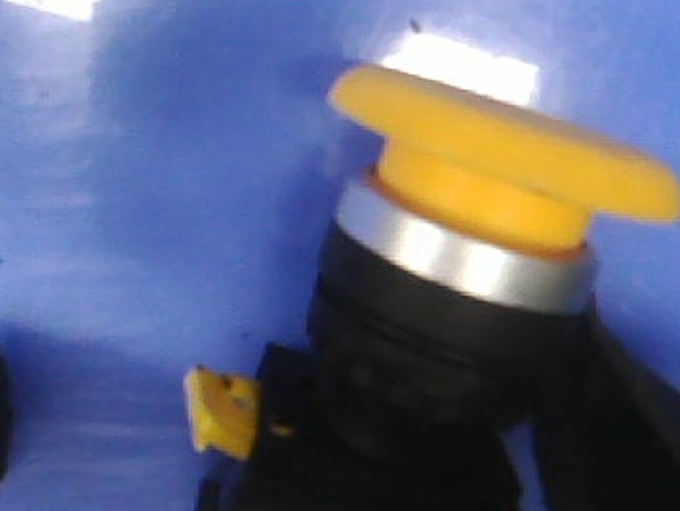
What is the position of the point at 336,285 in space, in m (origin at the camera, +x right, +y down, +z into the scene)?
(0.000, 0.003, 0.100)

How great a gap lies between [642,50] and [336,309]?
55mm

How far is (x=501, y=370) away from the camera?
9.7 centimetres

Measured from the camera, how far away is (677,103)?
0.12 metres

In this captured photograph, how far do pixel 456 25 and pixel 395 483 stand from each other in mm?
57

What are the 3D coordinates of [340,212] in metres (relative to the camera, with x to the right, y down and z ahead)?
(0.000, -0.005, 0.102)

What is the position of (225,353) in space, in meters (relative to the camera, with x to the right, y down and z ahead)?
(-0.015, 0.013, 0.126)

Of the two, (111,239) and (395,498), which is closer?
(395,498)

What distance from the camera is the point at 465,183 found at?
9.2cm

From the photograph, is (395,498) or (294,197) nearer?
(395,498)

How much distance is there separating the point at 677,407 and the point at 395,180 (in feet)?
0.12

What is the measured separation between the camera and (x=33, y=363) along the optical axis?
12.5cm

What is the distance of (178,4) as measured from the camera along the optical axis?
0.382ft

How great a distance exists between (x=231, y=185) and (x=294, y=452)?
0.124 ft

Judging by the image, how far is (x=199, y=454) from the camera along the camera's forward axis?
0.13m

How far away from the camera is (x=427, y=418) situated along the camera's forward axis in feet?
0.32

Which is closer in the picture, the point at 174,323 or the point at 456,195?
the point at 456,195

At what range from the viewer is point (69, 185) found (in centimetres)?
12.0

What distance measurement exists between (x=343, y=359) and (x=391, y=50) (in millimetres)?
43

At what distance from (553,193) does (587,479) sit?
36 millimetres

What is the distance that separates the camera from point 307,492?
9.9 centimetres
